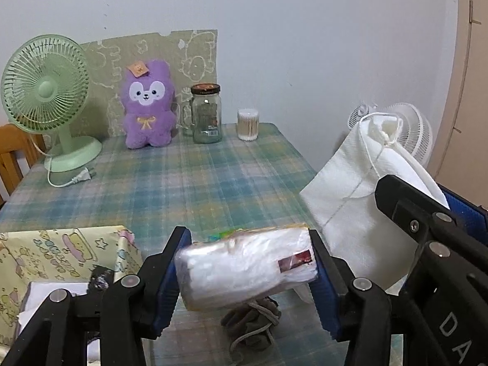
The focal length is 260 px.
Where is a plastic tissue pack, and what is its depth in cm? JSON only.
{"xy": [231, 270], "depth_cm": 8.4}
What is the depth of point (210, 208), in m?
0.422
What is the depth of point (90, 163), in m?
0.537
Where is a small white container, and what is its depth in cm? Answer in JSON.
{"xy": [248, 117], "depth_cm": 62.5}
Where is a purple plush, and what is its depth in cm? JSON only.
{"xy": [147, 97], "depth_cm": 56.9}
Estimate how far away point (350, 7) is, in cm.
64.1
